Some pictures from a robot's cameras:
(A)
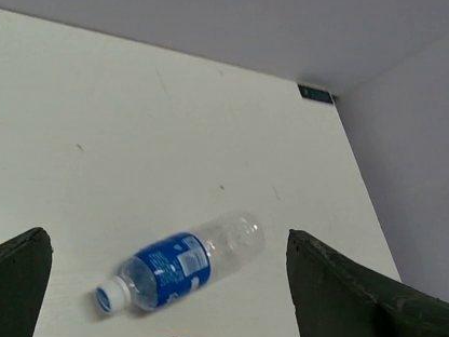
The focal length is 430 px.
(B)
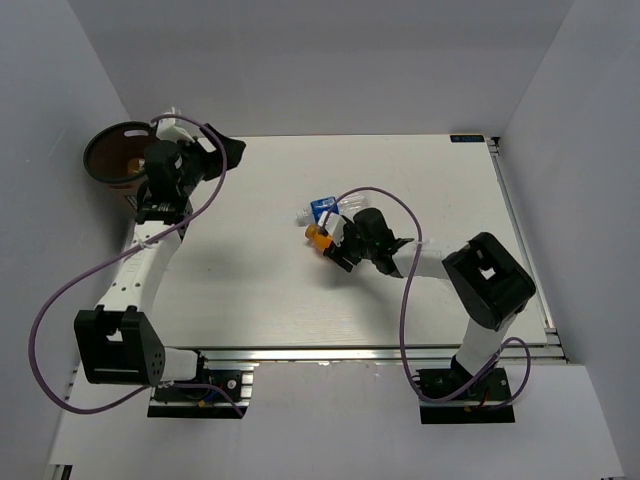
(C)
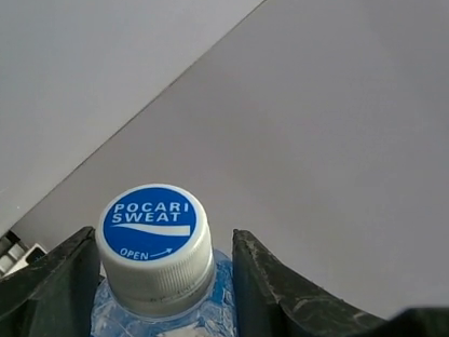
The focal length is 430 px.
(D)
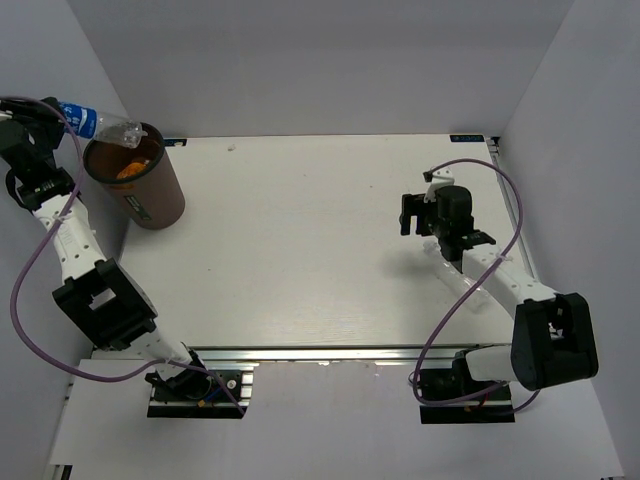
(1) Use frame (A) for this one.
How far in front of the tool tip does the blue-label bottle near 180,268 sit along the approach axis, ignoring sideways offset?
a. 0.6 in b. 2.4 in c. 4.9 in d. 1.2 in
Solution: c
